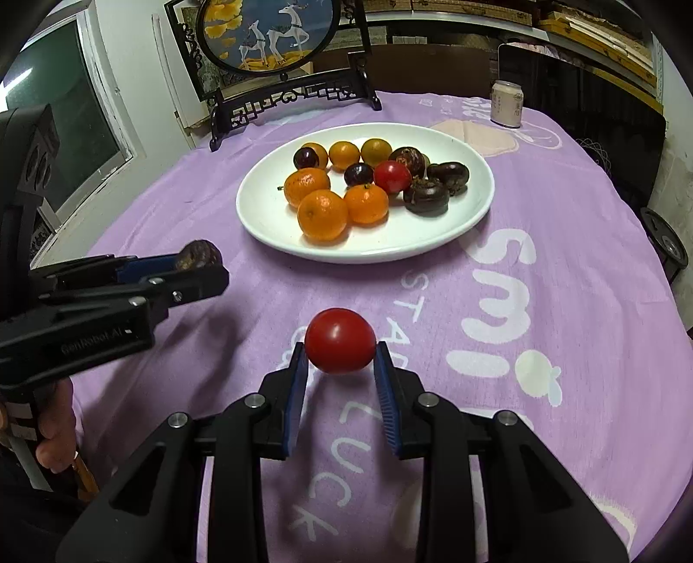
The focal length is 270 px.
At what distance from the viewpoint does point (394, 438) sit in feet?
0.22

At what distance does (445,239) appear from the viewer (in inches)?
6.55

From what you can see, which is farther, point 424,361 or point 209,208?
point 209,208

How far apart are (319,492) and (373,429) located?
48 millimetres

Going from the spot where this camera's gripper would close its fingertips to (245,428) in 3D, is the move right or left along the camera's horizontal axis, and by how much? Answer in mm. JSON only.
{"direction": "left", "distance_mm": 28}

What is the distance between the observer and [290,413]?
7.5 centimetres

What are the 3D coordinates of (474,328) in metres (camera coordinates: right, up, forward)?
(0.085, -0.029, 0.156)

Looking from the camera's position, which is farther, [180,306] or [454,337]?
[180,306]

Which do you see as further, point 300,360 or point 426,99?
point 426,99

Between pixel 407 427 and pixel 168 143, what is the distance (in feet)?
5.30

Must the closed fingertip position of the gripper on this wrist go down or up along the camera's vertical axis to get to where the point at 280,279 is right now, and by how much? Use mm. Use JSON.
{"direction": "up", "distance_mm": 39}

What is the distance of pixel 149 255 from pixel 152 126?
1.28 meters

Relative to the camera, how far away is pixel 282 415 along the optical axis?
2.83 inches

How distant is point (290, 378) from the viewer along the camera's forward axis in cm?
8.9

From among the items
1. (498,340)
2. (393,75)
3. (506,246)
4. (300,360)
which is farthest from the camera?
(393,75)

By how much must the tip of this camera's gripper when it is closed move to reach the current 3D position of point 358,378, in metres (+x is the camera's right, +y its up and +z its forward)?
(0.008, -0.020, 0.021)

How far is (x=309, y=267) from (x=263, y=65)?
0.53 m

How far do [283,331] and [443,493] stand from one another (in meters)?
0.15

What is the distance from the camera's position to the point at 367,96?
1.663 feet

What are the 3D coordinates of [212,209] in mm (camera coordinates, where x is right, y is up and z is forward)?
(-164, 92, 298)

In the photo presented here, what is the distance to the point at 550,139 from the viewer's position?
12.66 inches

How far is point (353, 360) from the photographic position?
0.11 meters

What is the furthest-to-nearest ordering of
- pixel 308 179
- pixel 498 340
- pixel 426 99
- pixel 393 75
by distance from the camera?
pixel 393 75 → pixel 426 99 → pixel 308 179 → pixel 498 340

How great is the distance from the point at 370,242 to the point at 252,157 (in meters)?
0.30

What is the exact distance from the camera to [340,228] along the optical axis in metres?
0.20

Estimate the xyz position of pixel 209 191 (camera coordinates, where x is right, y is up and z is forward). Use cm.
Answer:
(-19.5, 13.4, 33.9)

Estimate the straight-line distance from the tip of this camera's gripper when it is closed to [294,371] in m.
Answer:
0.04
